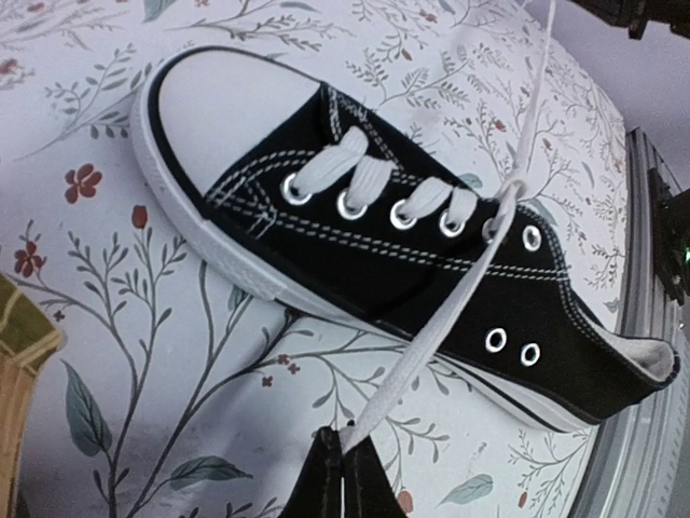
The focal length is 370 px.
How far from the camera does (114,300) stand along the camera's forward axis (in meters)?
0.11

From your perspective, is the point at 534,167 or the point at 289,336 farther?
the point at 534,167

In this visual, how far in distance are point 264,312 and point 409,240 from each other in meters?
0.06

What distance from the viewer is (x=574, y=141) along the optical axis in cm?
27.6

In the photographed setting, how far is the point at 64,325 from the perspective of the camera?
0.10 metres

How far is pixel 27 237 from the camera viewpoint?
0.10 meters

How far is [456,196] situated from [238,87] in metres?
0.08

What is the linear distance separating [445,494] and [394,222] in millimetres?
113

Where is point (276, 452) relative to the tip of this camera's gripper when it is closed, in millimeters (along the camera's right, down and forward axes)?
(-22, 15, 17)

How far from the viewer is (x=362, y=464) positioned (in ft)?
0.23

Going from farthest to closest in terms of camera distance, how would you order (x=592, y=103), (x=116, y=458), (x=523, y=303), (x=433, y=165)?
(x=592, y=103)
(x=433, y=165)
(x=523, y=303)
(x=116, y=458)

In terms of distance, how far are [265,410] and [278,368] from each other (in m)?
0.01

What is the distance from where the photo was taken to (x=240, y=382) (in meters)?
0.12

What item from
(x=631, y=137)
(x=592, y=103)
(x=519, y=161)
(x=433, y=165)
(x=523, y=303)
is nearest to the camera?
(x=523, y=303)

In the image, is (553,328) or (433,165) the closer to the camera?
(553,328)

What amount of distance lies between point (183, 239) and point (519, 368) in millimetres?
130

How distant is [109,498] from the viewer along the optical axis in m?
0.08

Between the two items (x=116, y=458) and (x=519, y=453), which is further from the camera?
(x=519, y=453)

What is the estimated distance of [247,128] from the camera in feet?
0.34

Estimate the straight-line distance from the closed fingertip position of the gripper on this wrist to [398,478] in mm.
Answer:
49

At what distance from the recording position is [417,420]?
133mm

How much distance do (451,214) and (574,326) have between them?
0.229 ft

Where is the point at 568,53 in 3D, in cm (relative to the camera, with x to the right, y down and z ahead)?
(31.7, -27.9, 39.3)

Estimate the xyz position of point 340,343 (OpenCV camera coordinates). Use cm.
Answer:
(-0.1, 3.3, 13.3)

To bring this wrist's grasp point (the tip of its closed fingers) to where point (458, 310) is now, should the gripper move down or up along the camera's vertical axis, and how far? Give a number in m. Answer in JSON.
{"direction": "up", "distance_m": 0.036}

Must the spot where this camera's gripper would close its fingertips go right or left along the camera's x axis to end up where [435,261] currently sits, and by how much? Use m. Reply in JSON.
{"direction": "right", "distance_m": 0.029}

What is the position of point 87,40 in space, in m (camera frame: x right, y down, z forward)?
(-0.129, -0.108, 0.134)
